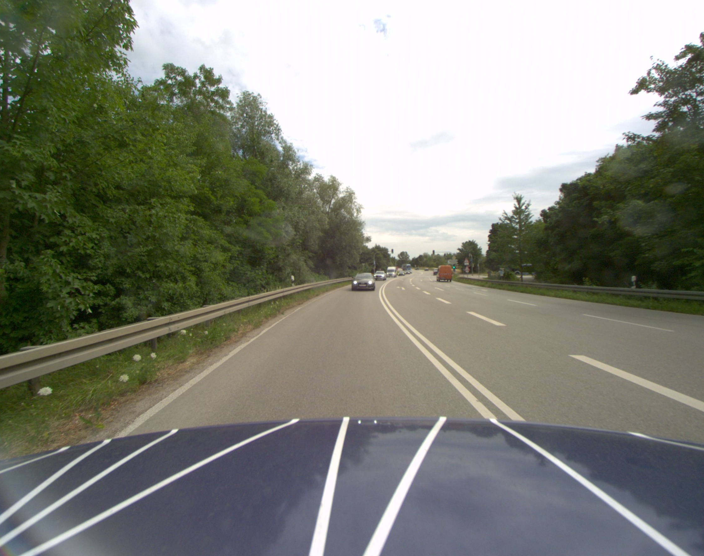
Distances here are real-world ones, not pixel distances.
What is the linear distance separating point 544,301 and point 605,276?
53.4 feet

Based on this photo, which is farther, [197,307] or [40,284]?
[197,307]

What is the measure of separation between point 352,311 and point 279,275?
36.1 ft

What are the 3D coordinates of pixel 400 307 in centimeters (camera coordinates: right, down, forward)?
(218, 136, 1305)

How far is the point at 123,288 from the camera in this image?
20.7ft

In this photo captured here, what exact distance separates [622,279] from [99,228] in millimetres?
35269

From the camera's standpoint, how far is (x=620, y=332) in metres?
7.93

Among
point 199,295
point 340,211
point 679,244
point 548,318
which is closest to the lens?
point 199,295

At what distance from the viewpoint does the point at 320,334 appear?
779 centimetres

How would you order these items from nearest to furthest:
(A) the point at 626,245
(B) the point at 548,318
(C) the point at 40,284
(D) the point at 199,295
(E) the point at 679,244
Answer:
1. (C) the point at 40,284
2. (D) the point at 199,295
3. (B) the point at 548,318
4. (E) the point at 679,244
5. (A) the point at 626,245

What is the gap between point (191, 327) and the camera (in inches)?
230

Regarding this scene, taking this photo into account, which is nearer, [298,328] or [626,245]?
[298,328]

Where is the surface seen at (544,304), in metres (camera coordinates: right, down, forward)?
(9.92, 1.36, 14.95)

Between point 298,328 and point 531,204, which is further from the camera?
point 531,204

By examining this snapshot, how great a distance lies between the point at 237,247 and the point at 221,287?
378cm

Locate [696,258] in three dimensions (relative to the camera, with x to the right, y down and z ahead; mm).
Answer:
(13592, -776, 11538)

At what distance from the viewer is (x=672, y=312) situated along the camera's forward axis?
36.5 ft

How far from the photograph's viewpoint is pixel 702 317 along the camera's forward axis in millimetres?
10092

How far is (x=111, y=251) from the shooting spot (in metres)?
6.37

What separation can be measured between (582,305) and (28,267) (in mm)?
19732

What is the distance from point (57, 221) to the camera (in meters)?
4.41

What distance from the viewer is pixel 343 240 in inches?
1438

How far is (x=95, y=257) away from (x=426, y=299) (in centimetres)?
1517
